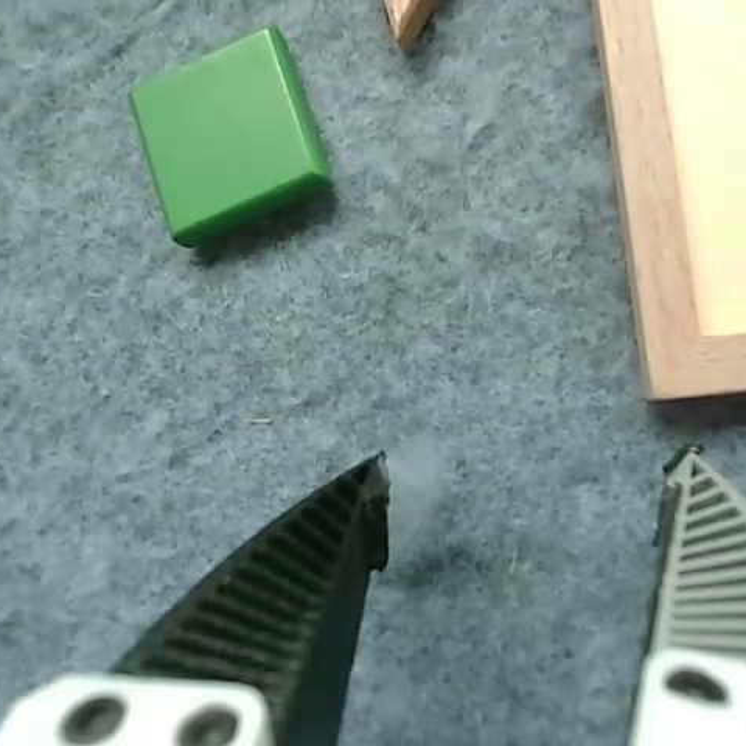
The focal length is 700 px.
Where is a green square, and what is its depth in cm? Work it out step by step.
Pixel: (229, 135)
Endpoints: (196, 61), (262, 219)
Apparent size = √((262 - 196)² + (219 - 61)²) = 171 px
Actual size ≈ 3.6 cm
Distance from the camera = focal length · actual size / apparent size = 700 · 3.6 / 171 = 14.7 cm
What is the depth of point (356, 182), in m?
0.147
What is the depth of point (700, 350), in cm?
12.2
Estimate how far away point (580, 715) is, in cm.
12.9
